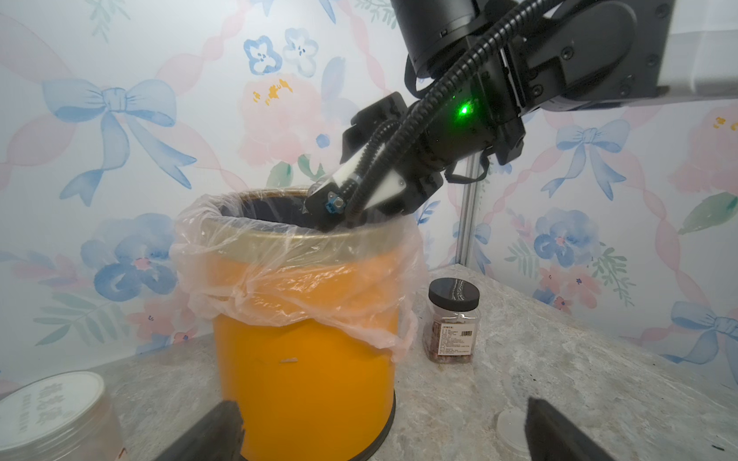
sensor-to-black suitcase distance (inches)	Not visible
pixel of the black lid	(454, 294)
